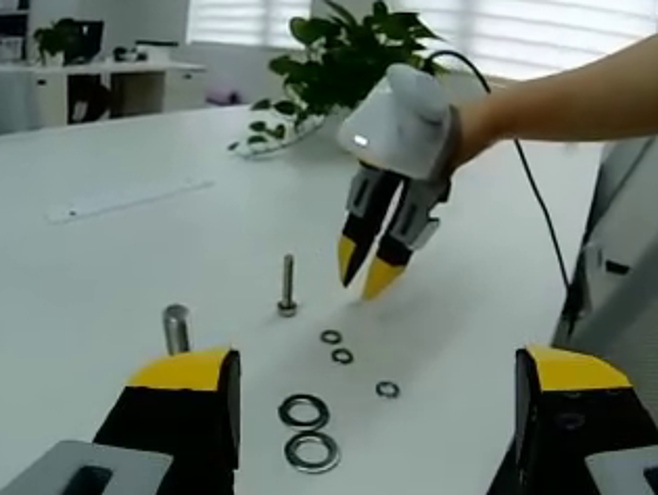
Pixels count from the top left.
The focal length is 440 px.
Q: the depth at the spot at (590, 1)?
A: 180.3 cm
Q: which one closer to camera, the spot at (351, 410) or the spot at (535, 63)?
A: The spot at (351, 410)
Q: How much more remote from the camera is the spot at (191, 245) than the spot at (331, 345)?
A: 14.2 cm
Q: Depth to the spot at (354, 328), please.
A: 40.9 cm
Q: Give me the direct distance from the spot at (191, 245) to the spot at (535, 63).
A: 231.6 cm
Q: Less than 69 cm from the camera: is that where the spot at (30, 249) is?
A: Yes
